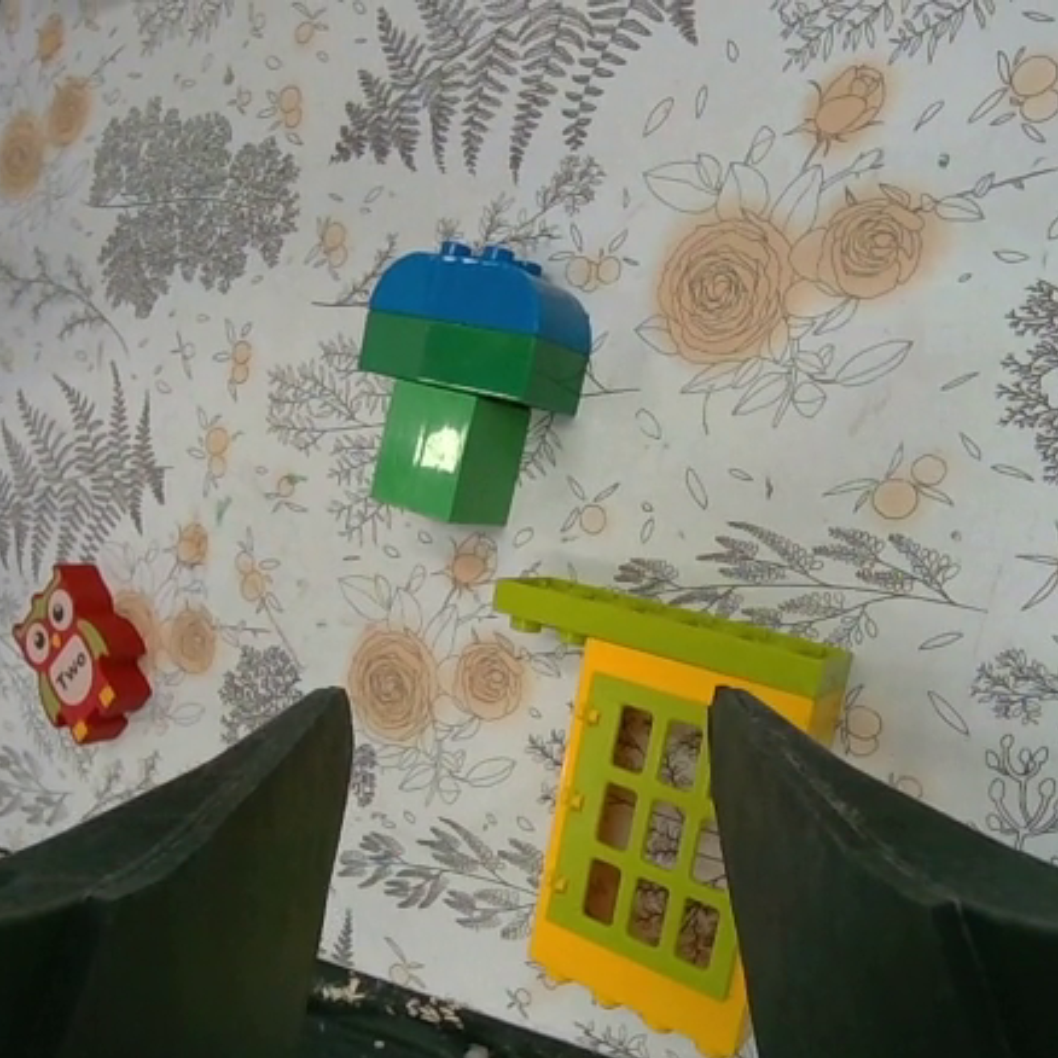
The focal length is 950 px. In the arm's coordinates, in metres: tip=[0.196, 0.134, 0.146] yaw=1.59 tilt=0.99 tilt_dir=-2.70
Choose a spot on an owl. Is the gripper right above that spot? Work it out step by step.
Owl: at (83, 650)
Where the gripper would land: (749, 666)
Error right in the image: about -0.293 m
Error up in the image: about -0.008 m
Image right, in the arm's axes = (cos(yaw), sin(yaw)) = (cos(1.59), sin(1.59)) = (-0.019, 1.000)
Image up, in the arm's axes = (-sin(yaw), cos(yaw)) = (-1.000, -0.019)
Move = error right * image right + error up * image up = -0.293 * (-0.019, 1.000) + (-0.008) * (-1.000, -0.019) = (0.014, -0.293) m
Goal = tip + move = (0.196, 0.134) + (0.014, -0.293) = (0.210, -0.159) m
Distance to move = sqrt(0.014^2 + (-0.293)^2) = 0.293 m
Lined up (within 0.02 m)? 0.293 >= 0.02, so no
